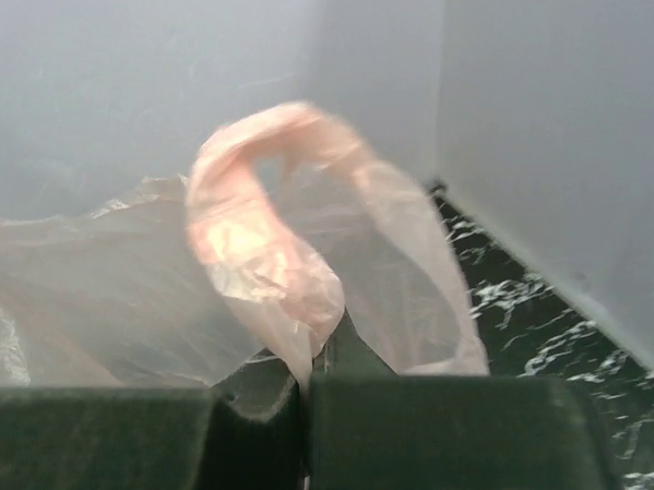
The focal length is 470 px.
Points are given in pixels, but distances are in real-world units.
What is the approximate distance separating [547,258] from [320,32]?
512mm

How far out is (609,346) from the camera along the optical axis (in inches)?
26.75

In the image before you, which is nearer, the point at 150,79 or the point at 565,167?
the point at 150,79

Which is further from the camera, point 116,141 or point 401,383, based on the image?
point 116,141

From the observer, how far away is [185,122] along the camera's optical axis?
0.66 m

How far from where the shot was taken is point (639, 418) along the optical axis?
1.977 ft

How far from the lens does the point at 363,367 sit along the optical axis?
87 millimetres

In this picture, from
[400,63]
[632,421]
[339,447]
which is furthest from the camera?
[400,63]

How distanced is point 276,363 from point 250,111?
2.128 feet

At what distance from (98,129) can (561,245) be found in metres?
0.69

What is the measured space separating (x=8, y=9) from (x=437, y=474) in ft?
2.05

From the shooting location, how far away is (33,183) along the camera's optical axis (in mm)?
608

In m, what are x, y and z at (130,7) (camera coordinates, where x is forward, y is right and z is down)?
(0.545, -0.222, -0.269)

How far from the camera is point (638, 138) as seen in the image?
0.56 metres

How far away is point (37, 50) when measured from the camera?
1.731ft

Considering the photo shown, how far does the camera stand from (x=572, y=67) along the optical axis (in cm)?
60.7

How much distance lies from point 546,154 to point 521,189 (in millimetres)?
88

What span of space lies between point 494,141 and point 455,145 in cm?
10.1

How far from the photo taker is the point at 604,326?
0.70 m

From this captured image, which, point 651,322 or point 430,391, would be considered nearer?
point 430,391

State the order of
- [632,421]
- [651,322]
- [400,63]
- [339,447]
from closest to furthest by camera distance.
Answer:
[339,447] → [632,421] → [651,322] → [400,63]

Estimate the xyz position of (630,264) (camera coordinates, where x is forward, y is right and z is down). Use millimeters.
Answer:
(642, 426, 27)

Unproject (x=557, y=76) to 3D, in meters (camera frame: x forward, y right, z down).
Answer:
(0.631, 0.314, -0.229)
